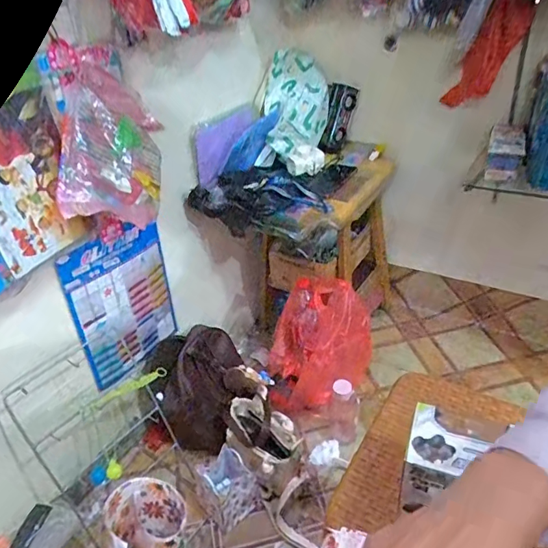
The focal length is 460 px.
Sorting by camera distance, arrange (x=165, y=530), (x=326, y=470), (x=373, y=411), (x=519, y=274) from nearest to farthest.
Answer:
(x=165, y=530), (x=326, y=470), (x=373, y=411), (x=519, y=274)

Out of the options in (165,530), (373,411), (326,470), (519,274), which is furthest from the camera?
(519,274)

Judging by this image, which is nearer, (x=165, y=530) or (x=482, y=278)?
(x=165, y=530)

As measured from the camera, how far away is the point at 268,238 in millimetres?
1174

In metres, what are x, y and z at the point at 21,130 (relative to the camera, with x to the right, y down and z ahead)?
(-0.379, -0.216, 0.694)

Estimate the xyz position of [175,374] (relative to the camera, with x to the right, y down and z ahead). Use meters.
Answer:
(-0.240, 0.247, 1.131)

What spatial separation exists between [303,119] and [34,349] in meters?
0.779

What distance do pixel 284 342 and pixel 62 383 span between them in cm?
55.2

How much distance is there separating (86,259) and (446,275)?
104.5cm

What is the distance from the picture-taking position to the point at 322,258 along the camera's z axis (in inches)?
50.89

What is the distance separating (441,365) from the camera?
53.52 inches

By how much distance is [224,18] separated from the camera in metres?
0.985

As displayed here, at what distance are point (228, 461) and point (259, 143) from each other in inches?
29.04

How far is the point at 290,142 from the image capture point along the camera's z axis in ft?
3.731

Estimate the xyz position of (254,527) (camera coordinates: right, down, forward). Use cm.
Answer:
(-4.0, 53.3, 97.3)

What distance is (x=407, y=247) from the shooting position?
1409mm

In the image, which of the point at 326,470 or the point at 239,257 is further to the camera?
the point at 239,257

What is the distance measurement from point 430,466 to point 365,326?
760 millimetres

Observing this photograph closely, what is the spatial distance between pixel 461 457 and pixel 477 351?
99.2 cm

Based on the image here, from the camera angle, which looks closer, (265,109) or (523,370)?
(265,109)

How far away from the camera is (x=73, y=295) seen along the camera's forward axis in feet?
2.979

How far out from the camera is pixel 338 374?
1206 mm

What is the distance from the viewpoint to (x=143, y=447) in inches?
45.16
